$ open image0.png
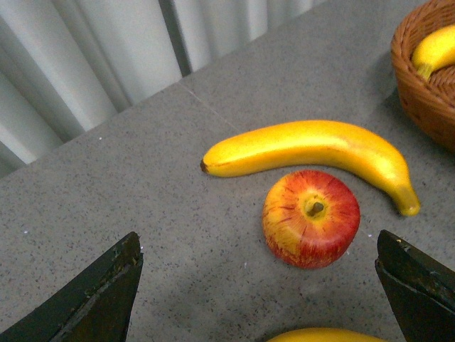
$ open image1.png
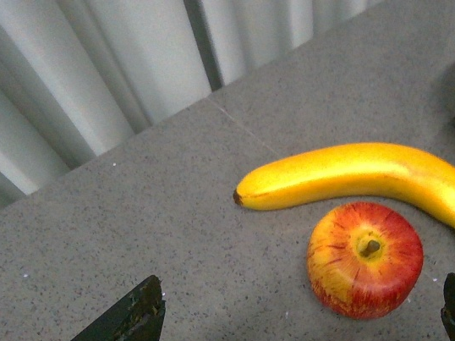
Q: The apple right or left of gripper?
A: Right
